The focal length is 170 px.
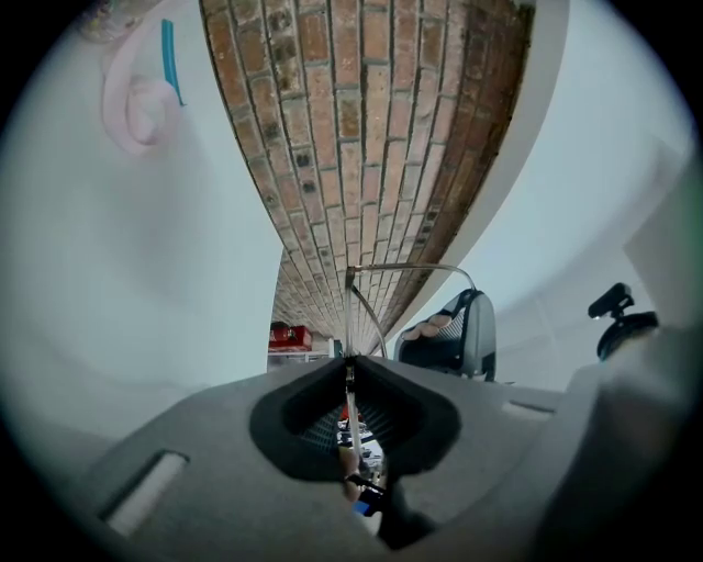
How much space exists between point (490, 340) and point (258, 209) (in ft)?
1.857

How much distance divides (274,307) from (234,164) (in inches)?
38.27

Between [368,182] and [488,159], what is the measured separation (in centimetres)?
39.9

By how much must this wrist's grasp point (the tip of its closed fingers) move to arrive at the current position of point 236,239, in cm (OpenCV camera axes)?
(-26.5, -14.4, 21.6)

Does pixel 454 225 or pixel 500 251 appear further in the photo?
pixel 454 225

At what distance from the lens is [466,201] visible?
19.96 inches

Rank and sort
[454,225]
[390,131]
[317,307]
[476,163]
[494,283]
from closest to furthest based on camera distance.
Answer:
[390,131] → [476,163] → [454,225] → [494,283] → [317,307]

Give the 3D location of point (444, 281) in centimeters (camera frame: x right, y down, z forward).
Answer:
(44.7, 0.8, 73.2)

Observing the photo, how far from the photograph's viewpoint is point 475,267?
0.604 meters

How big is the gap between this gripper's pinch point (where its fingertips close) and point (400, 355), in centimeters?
9.5

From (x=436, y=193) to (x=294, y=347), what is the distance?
1463 mm

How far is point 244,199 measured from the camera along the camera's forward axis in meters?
0.348

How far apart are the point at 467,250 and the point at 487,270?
220mm

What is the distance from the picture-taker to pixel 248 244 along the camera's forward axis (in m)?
0.378

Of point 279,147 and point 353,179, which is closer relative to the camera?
point 279,147

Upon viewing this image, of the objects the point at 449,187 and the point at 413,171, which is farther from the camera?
the point at 449,187

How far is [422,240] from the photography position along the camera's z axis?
2.248 ft

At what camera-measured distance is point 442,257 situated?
791mm

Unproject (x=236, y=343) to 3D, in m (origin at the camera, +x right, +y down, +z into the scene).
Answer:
(-0.246, 0.136, 0.304)

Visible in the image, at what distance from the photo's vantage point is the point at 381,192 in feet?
1.538

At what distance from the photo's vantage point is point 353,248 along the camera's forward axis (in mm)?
679

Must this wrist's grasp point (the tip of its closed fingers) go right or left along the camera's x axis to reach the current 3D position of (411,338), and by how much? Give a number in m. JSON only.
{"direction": "right", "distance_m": 0.063}

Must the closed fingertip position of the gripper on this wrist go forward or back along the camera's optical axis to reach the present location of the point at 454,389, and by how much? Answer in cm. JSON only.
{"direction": "back", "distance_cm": 5.1}

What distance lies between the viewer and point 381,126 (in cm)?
30.7

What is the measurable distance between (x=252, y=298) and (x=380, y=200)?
0.471 meters

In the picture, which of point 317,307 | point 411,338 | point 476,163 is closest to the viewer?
point 411,338

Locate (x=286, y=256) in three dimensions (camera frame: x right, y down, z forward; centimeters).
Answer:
(-27.2, -10.0, 66.7)
